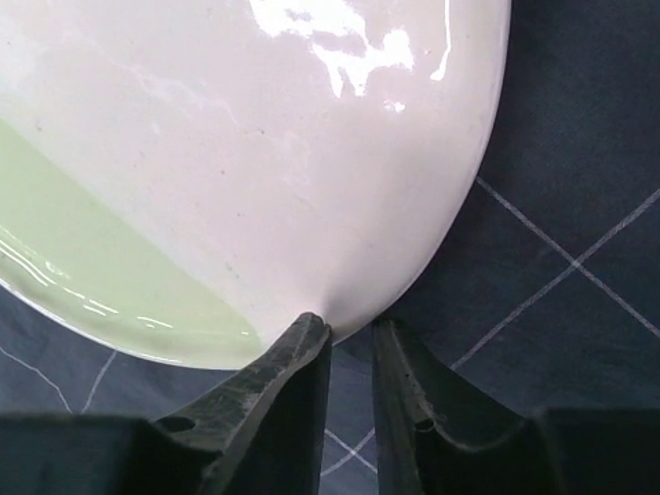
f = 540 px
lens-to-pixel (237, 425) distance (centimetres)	7.2
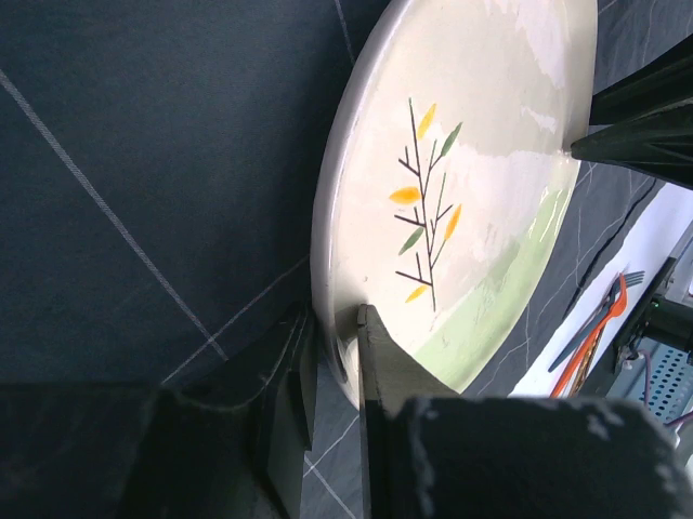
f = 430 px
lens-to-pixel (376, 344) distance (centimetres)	10.0
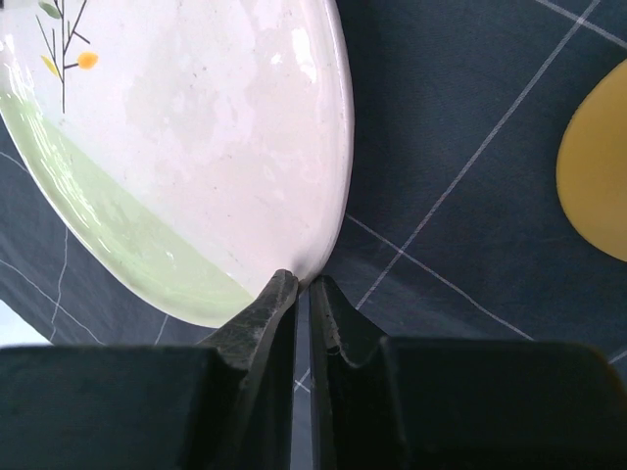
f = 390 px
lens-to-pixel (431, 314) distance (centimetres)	16.9
